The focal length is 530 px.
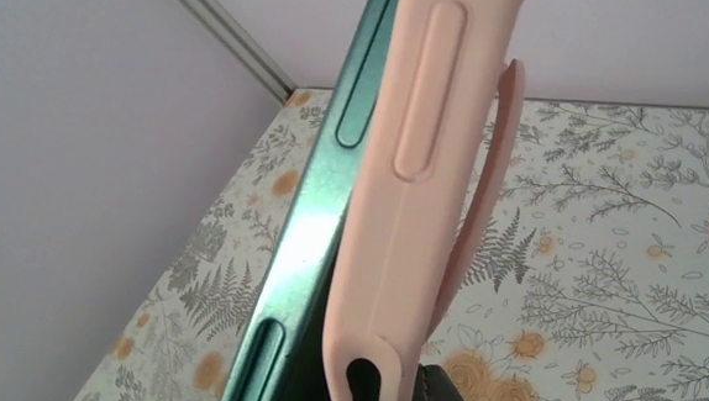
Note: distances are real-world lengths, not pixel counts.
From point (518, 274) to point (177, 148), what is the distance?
0.530 metres

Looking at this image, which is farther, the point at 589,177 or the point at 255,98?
the point at 255,98

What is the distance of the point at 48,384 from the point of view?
2.304 ft

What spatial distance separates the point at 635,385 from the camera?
0.313 m

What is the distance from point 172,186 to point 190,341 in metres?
0.252

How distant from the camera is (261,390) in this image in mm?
65

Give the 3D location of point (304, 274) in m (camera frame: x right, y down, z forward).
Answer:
(-0.006, 0.009, 0.062)

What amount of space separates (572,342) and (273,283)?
0.337m

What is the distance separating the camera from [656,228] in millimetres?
360

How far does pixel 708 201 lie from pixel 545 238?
112mm

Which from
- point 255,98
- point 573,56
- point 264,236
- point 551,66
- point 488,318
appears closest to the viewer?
point 488,318

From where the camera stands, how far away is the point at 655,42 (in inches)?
14.54

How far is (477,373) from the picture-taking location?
37.8 centimetres

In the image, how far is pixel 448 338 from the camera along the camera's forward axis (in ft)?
1.337

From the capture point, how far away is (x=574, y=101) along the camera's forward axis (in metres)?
0.467

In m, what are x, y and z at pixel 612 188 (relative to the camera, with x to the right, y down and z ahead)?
(0.197, -0.009, 0.398)

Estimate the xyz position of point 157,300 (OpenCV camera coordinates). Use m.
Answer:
(-0.253, 0.129, 0.687)

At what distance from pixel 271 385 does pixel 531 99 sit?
491mm

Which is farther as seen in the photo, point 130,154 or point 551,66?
point 130,154

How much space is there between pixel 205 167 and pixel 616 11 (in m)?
0.587

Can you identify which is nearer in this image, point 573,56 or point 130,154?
point 573,56

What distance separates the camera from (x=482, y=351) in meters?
0.385

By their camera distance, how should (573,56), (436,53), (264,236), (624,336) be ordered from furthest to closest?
1. (264,236)
2. (573,56)
3. (624,336)
4. (436,53)
